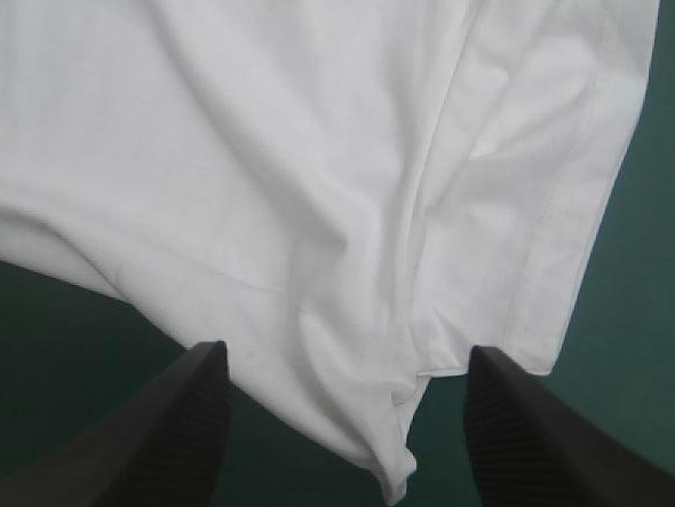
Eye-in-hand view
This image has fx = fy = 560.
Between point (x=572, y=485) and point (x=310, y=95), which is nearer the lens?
point (x=572, y=485)

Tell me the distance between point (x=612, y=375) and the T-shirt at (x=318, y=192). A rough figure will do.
151 millimetres

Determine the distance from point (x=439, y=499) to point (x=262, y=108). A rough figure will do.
195 millimetres

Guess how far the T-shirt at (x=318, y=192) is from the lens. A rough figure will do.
259 millimetres

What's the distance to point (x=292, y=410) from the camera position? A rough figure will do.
257 millimetres

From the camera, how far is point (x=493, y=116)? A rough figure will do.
252 millimetres

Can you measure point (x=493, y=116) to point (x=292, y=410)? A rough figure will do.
160 millimetres

